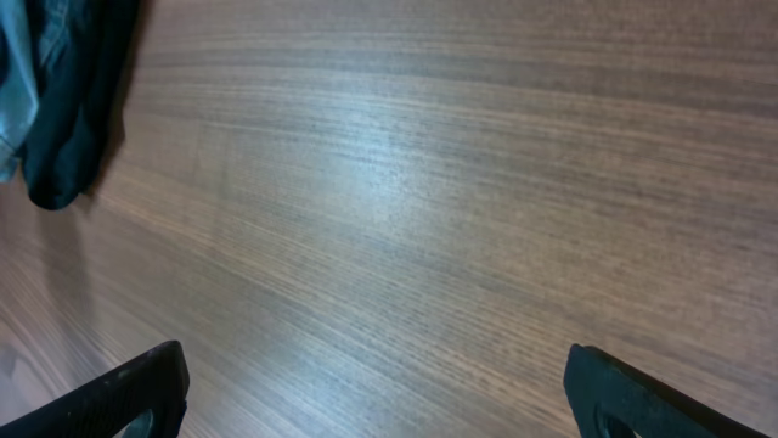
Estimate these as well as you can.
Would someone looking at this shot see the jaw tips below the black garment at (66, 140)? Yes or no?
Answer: yes
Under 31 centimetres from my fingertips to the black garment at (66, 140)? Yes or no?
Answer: no
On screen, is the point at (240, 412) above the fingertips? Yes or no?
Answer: no
